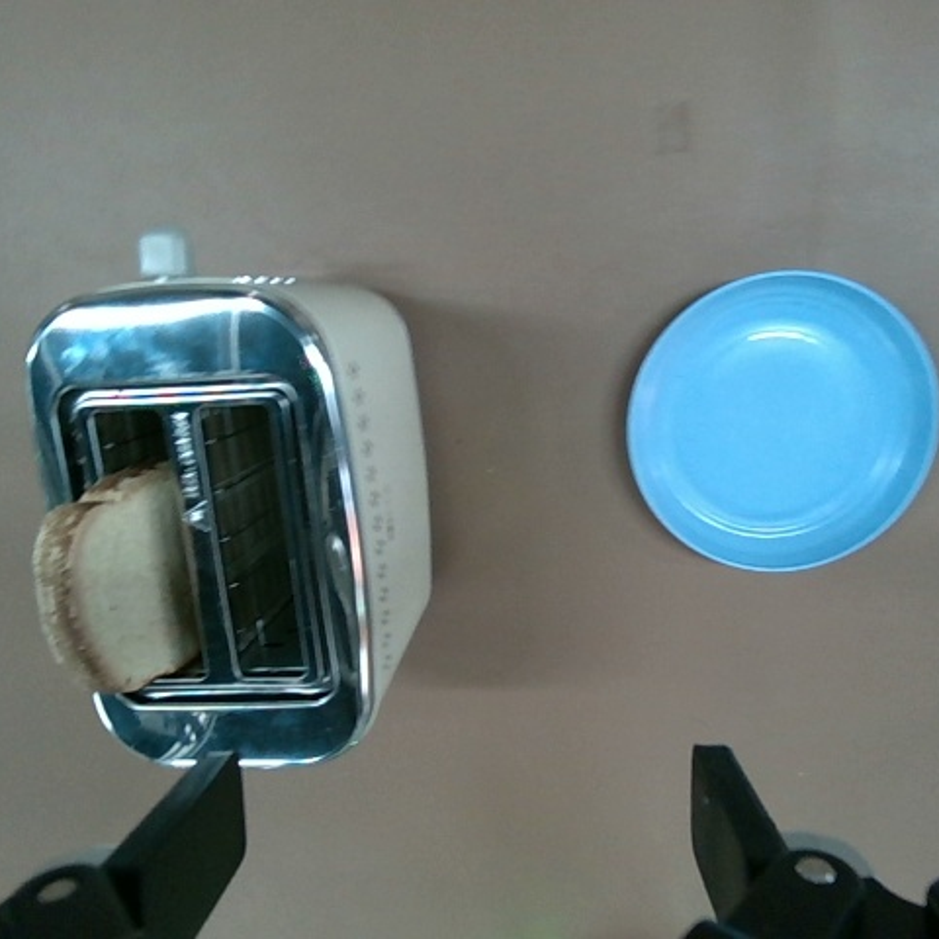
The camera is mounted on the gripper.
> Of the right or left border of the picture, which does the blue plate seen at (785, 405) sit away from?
Left.
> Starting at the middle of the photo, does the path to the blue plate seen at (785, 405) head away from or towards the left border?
Away from.
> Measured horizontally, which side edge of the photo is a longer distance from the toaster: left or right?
Right.
